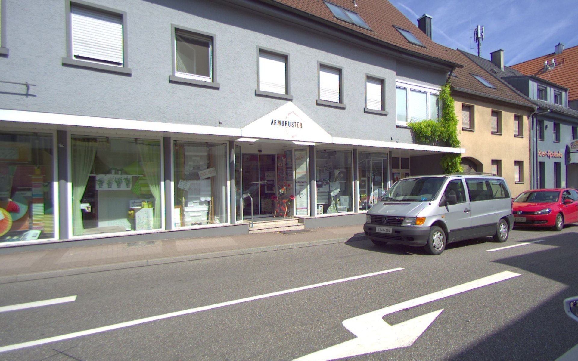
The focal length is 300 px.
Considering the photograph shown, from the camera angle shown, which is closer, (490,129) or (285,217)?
(285,217)

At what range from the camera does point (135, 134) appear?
300 inches

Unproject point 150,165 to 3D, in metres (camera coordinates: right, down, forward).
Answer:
(-3.85, -0.45, 8.14)

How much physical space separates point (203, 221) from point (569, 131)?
1059 inches

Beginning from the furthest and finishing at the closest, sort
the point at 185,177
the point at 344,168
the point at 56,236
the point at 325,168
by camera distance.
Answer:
the point at 344,168 → the point at 325,168 → the point at 185,177 → the point at 56,236

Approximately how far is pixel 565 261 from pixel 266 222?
724 centimetres

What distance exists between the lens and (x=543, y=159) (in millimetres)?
19722

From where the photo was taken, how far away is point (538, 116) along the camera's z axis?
19336 mm

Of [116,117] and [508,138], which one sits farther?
[508,138]

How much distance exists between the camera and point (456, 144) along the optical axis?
1461cm

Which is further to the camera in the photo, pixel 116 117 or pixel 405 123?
pixel 405 123

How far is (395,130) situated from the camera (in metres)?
12.7

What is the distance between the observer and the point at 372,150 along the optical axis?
43.0ft

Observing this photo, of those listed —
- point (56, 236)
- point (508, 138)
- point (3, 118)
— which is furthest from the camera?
point (508, 138)

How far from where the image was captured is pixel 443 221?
698cm

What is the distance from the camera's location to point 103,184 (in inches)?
299

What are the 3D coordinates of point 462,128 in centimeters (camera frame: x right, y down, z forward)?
(872, -263, 1511)

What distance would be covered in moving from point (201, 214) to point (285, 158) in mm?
3765

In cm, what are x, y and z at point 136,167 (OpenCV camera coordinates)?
(-419, -40, 803)

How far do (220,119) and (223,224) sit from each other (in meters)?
2.96

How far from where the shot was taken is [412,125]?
43.1 feet

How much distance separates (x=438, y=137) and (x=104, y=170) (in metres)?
13.7

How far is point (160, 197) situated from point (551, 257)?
29.4ft
